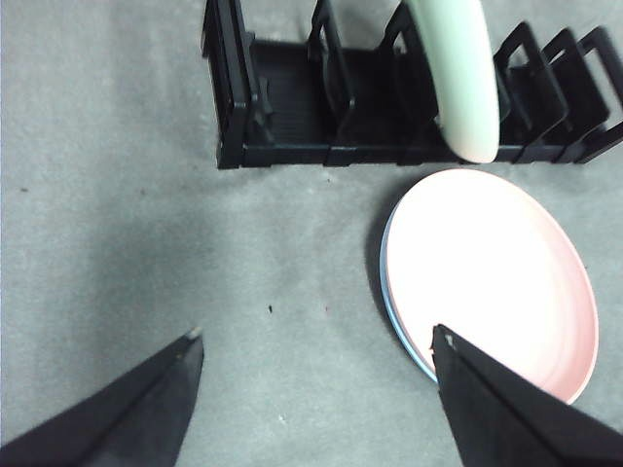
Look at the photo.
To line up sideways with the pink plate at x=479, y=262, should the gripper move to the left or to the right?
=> right
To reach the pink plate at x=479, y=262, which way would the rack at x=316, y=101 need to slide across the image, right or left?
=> right
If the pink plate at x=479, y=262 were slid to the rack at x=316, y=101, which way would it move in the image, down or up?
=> up
